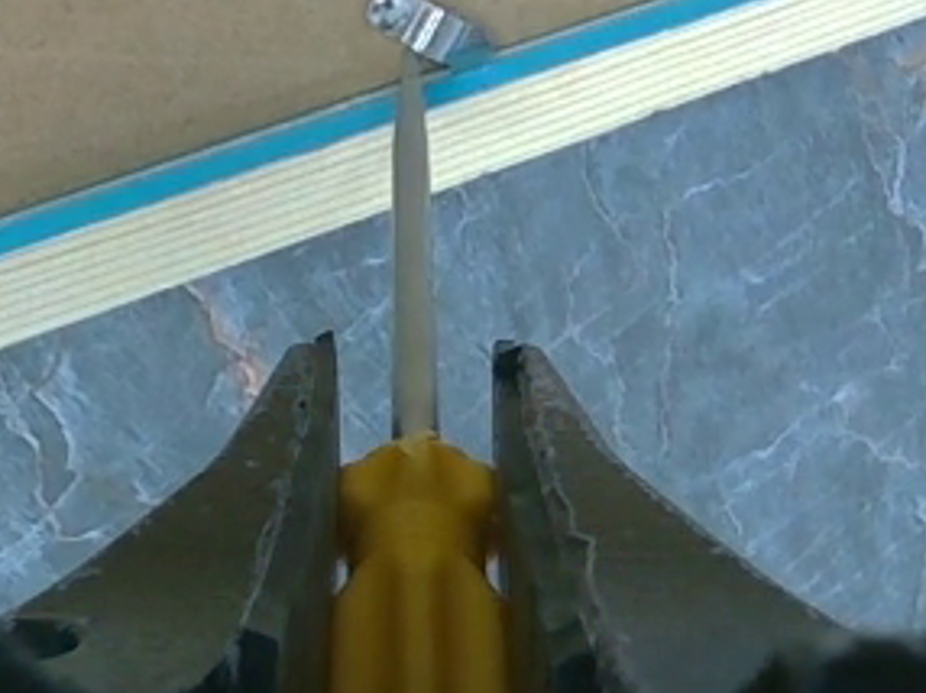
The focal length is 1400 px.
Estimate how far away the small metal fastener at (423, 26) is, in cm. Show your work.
Real span ≈ 2.0 cm
Edges: (369, 0), (476, 53)
Span in the image = √((476 − 369)² + (53 − 0)²) = 119 px
Distance from the camera = focal length × real span ÷ span in the image = 1400 × 2.0 ÷ 119 = 23.5 cm
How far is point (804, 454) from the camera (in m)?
0.328
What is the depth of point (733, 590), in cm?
8.2
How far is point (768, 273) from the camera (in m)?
0.294
